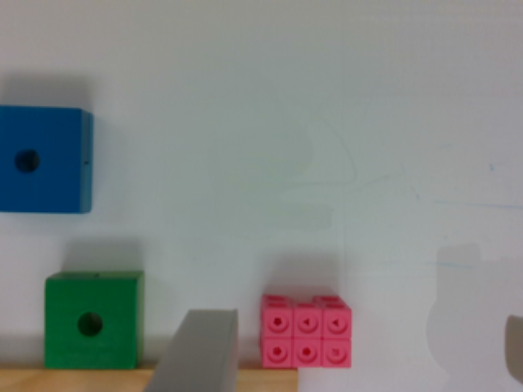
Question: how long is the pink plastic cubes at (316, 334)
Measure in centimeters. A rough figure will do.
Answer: Around 6 cm, longest side.

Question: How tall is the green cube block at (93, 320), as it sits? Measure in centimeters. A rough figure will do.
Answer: It stands 3 cm high.

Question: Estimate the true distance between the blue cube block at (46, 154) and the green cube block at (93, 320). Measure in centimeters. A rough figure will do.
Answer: Somewhere around 12 cm.

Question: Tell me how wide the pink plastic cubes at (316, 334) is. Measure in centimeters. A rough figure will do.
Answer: About 4 cm across.

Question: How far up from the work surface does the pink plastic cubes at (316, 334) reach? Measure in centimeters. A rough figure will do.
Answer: Its top is 4 cm up.

